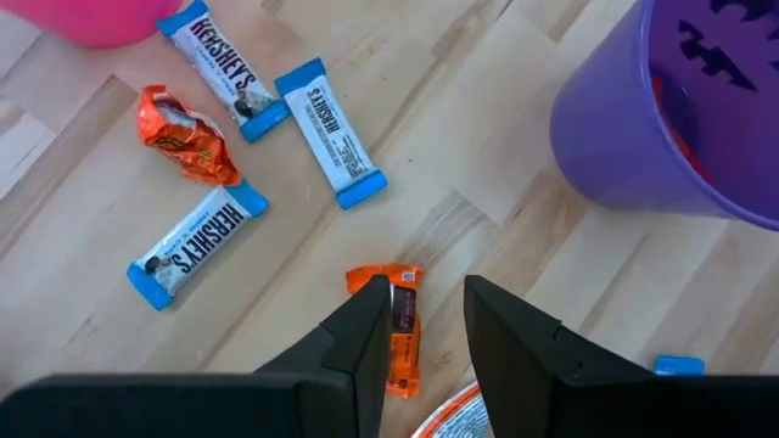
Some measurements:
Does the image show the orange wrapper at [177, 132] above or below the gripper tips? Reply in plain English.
In the image, the orange wrapper at [177, 132] is above the gripper tips.
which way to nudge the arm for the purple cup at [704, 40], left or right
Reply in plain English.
The lateral correction needed for the purple cup at [704, 40] is to the right.
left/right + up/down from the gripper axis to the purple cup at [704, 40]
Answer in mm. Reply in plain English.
Aligning the claw with the purple cup at [704, 40] in the end effector's frame takes 185 mm right and 79 mm up.
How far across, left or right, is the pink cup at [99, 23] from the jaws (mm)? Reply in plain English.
Compared with the fingertips, the pink cup at [99, 23] sits off to the side by 180 mm left.
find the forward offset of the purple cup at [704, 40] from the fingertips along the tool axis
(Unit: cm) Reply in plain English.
Along where the gripper points, the separation between its tips and the purple cup at [704, 40] is 17.4 cm.
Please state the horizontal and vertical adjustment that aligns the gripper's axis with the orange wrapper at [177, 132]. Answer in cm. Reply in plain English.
In gripper coordinates, pointing the fingers straight at the orange wrapper at [177, 132] calls for a shift of 13.7 cm left and 2.7 cm up.
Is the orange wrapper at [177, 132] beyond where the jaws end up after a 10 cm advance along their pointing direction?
yes
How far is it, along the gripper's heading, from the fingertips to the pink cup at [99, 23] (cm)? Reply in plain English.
To be level with the pink cup at [99, 23], the gripper must still advance 15.3 cm.
